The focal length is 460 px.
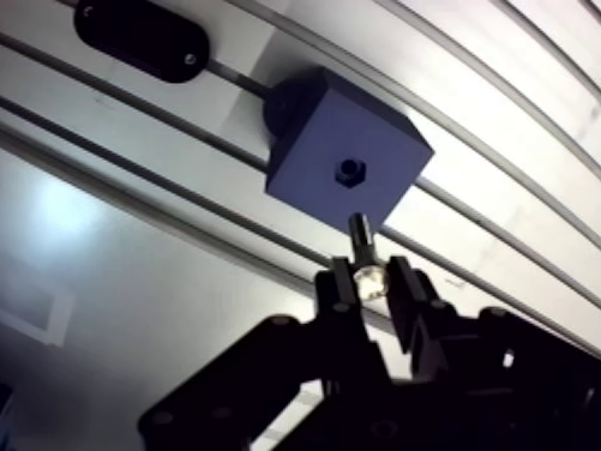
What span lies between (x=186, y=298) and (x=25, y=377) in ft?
0.842

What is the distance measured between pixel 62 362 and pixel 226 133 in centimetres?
31.2

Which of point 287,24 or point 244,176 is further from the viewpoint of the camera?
point 244,176

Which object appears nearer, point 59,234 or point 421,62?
point 421,62

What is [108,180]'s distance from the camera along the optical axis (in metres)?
0.345

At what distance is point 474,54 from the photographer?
29.8 centimetres

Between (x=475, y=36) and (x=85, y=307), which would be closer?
(x=475, y=36)

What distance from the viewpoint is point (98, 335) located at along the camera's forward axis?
0.411 metres

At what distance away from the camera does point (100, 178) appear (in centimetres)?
34.4

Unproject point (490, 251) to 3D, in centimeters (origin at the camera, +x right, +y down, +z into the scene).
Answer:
(16.7, 2.2, 38.1)

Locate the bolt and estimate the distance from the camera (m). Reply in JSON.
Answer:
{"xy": [361, 240], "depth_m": 0.188}

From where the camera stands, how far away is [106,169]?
340 mm

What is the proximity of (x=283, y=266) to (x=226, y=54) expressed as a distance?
180 mm

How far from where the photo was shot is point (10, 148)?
31.5cm

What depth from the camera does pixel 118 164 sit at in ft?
1.111

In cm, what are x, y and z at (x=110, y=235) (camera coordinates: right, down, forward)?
(-15.4, 0.8, 35.4)

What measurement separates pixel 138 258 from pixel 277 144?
0.514 ft

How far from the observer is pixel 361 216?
0.201 meters
